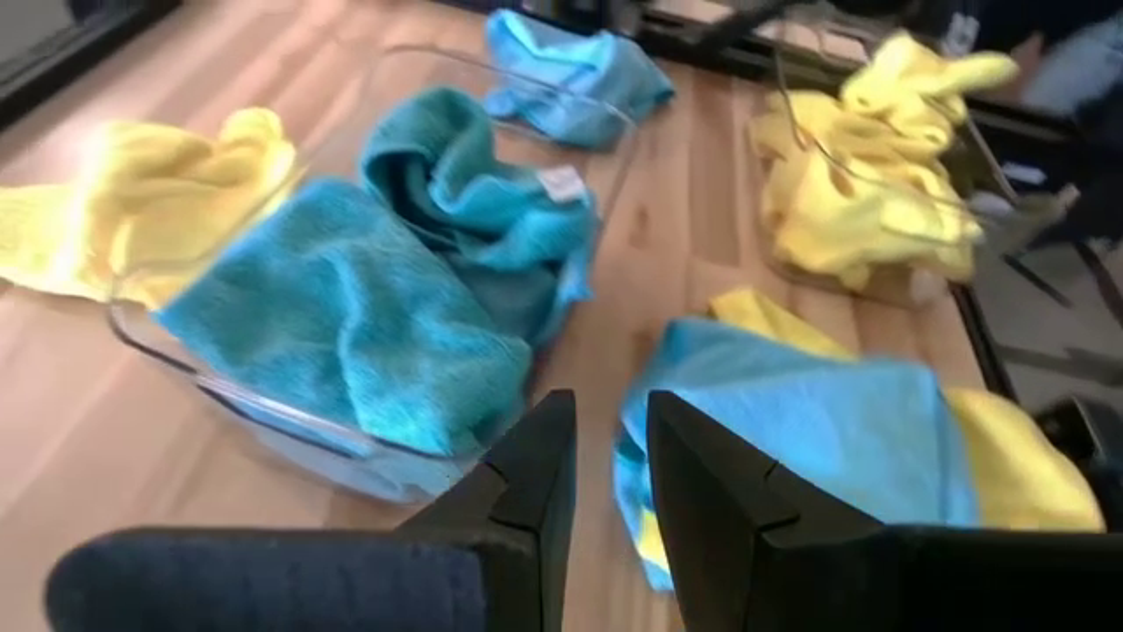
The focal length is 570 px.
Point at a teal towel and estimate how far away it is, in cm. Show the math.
Position in the image: (599, 67)
Endpoints: (503, 69), (661, 104)
Apparent span = sqrt((661 - 503)**2 + (104 - 69)**2) = 162 px
True span ~ 15.7 cm
Distance = focal length * true span / apparent span = 570 * 15.7 / 162 = 55.2 cm
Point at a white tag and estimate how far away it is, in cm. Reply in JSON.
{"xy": [564, 183], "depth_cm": 29.3}
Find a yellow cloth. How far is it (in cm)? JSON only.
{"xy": [172, 186], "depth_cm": 36.0}
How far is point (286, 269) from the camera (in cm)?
25.9
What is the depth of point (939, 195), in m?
0.370
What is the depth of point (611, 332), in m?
0.380
